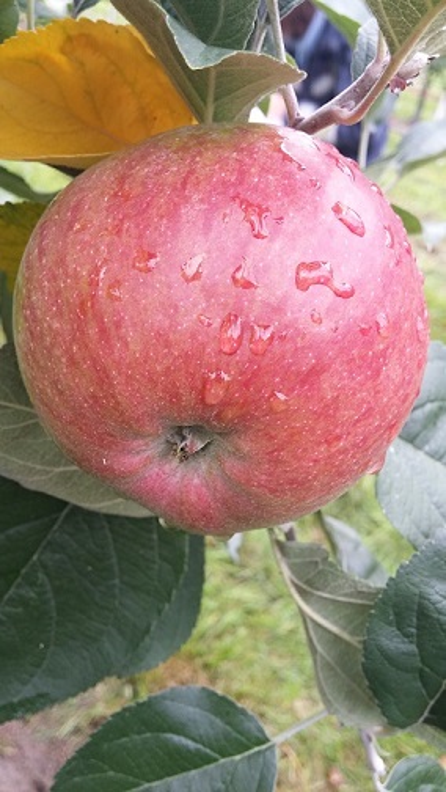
Relative to the camera, the green leaf located at (x=332, y=627) sits at a depth of 38 cm.
Depth comparison of the water droplet on apple located at (x=321, y=278) and the thin twig located at (x=300, y=726): the farther is the thin twig.
Between the point at (x=156, y=544) and the point at (x=291, y=230), the nearer to the camera turns out to be the point at (x=291, y=230).
The apple located at (x=222, y=326) lies at a distance from the water droplet on apple located at (x=321, y=278) of about 2 cm.
By my estimate, the point at (x=341, y=260) is 28 cm from the camera.
The 3D distance between the thin twig located at (x=300, y=726) and the green leaf located at (x=332, y=627) comes to 4 cm.
